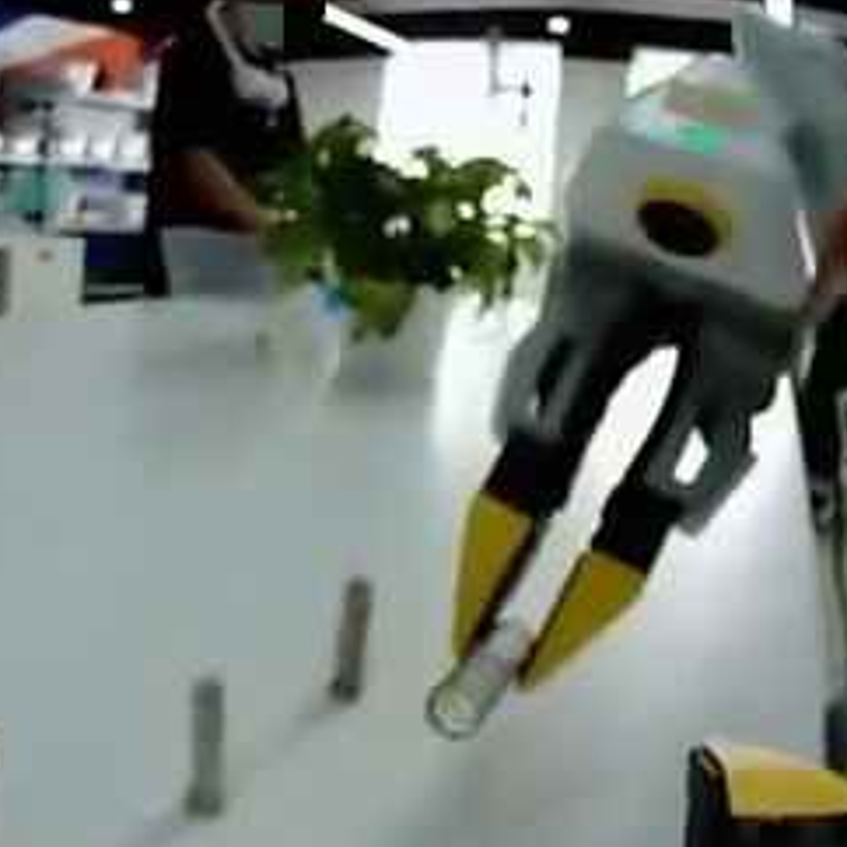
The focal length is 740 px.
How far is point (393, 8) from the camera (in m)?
4.873
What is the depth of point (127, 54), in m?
4.901
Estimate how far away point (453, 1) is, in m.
4.625
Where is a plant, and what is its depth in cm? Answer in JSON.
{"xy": [379, 229], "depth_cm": 88.1}
